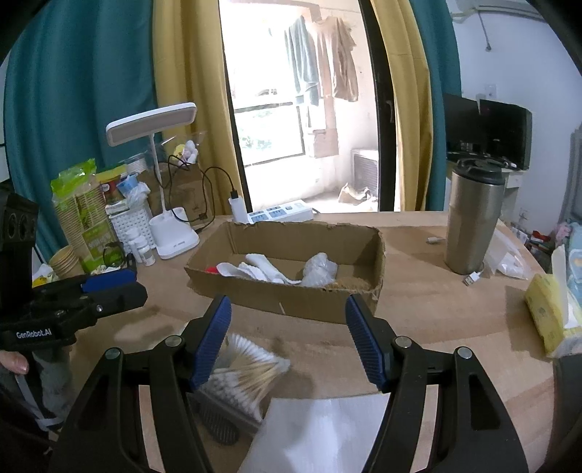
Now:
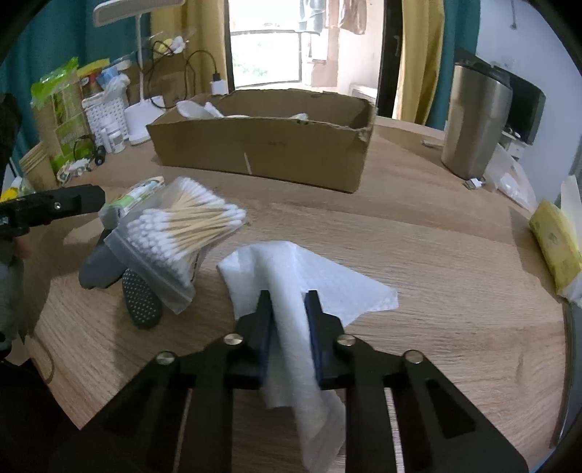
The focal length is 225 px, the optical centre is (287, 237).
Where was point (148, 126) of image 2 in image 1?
[186, 268]
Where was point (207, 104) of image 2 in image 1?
[243, 262]
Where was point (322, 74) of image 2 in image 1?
[323, 143]
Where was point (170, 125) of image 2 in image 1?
[209, 274]
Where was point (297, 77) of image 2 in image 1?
[300, 150]
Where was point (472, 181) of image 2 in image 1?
[470, 276]
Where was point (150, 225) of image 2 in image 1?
[223, 382]
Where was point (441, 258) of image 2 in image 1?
hidden
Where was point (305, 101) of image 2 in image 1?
[322, 233]
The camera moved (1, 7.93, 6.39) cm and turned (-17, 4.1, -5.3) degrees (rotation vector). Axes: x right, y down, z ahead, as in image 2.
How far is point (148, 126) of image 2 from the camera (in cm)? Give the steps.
In image 1: (186, 268)
Lens distortion: too large to triangulate
Estimated depth ~ 20.9 cm
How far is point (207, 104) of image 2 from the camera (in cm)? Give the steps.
In image 1: (243, 262)
Lens distortion: too large to triangulate
Estimated depth ~ 17.9 cm
